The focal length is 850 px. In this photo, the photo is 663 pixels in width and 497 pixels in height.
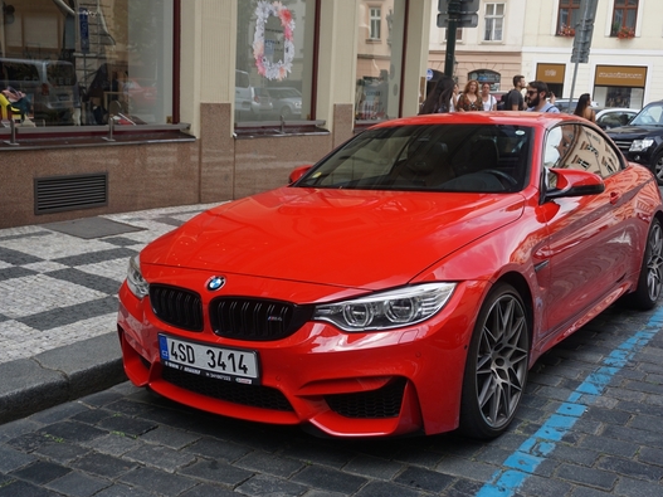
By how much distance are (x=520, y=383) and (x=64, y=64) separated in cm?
696

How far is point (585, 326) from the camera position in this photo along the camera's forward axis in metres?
6.07

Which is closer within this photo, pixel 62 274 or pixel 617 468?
pixel 617 468

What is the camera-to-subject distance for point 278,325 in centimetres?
358

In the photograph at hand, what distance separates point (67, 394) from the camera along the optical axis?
4490mm

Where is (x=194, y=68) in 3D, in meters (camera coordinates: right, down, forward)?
(-1.64, -2.15, 10.20)

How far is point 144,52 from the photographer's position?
1020cm

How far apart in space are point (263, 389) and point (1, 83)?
20.7 feet

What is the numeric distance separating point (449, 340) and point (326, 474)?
30.4 inches

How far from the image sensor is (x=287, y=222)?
4.32 m

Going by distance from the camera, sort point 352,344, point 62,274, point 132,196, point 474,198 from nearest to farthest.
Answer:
point 352,344
point 474,198
point 62,274
point 132,196

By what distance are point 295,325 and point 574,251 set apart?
200 cm

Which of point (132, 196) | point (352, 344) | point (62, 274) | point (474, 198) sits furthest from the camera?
point (132, 196)

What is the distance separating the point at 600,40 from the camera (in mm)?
42655

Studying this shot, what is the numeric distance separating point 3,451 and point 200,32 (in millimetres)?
7252

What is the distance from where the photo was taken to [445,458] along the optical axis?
3788mm

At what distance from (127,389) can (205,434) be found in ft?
2.80

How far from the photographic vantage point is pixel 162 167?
9.89m

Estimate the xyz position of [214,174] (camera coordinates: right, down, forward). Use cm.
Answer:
(-146, -93, 1064)

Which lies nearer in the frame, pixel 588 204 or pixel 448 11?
pixel 588 204

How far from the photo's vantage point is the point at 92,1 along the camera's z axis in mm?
9554

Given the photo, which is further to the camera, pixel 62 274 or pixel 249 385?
pixel 62 274

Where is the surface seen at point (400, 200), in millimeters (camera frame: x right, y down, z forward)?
(375, -259, 4591)
